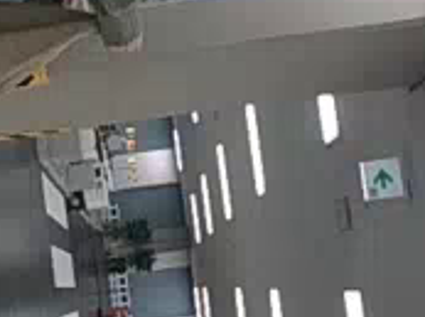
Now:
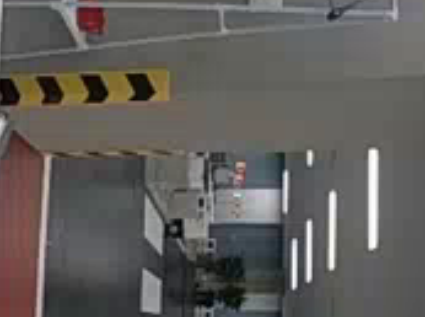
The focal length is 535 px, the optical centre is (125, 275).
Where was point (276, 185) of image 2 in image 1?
[168, 145]
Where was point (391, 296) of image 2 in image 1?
[282, 235]
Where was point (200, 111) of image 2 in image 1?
[79, 90]
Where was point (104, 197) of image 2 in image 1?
[0, 181]
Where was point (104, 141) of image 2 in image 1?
out of view
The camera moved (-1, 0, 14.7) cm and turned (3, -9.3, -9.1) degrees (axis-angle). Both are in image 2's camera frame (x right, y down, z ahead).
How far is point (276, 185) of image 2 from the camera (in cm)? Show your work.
Same point in image 1: (168, 145)
Lens distortion: small
Without the rotation = (168, 145) rotated by (-3, 9.3, 9.1) degrees = (274, 186)
Shift in x = 274 − 276 = -2 px, too small to triangulate
Depth by eye ≈ 1180.9 cm
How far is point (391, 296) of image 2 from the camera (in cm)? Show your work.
Same point in image 1: (282, 235)
Lens distortion: small
Without the rotation = (282, 235) rotated by (-3, 9.3, 9.1) degrees = (384, 295)
Shift in x = 384 − 391 = -7 px, too small to triangulate
Depth by eye ≈ 540.7 cm
